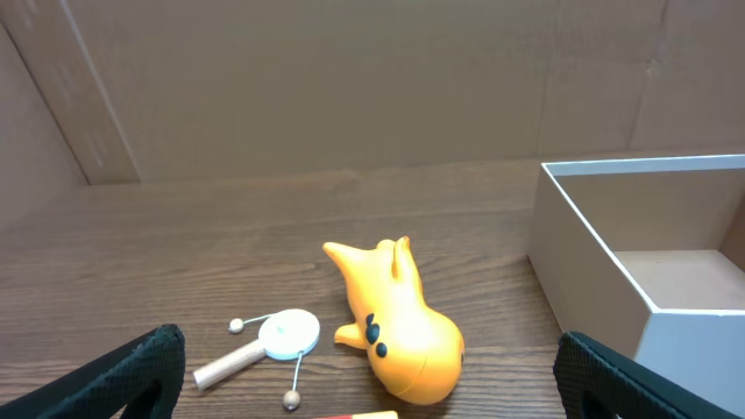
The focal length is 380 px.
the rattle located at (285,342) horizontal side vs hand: left
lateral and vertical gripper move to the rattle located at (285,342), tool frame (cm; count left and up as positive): (7.1, -15.7)
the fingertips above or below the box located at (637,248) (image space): below
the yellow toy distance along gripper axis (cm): 10.7
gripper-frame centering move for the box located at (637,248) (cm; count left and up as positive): (-26.2, -12.5)
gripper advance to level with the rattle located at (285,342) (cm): 15.5
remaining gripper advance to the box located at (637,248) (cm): 24.8
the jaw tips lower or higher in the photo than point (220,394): higher
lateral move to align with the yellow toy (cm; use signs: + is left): -2.3
